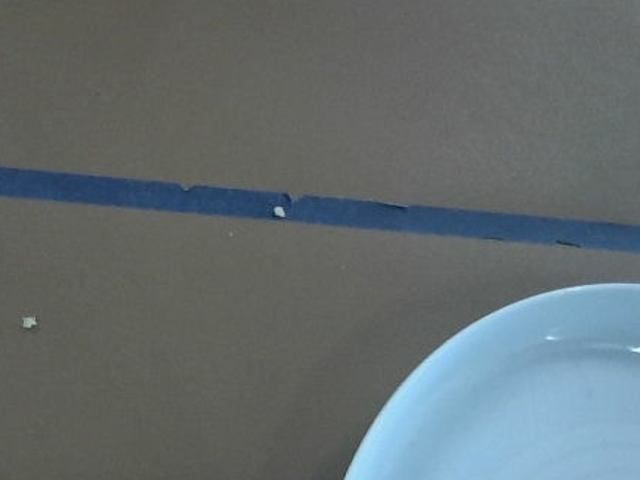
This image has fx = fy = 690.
Pixel (593, 408) lies at roughly 193 millimeters from the camera.
Along the camera's viewing axis, pixel (132, 237) is 198 millimeters out.
In camera coordinates, pixel (608, 473) has a depth of 187 millimeters.
The photo places pixel (364, 414) at a depth of 188 millimeters.
The distance from the camera to pixel (21, 121) comes out to 207 millimeters.
The 3D distance between pixel (608, 473) and pixel (515, 158) comes to 102 millimeters.
Pixel (515, 158) sits 234 millimeters from the camera.
The camera is separated from pixel (198, 384) by 183 millimeters.
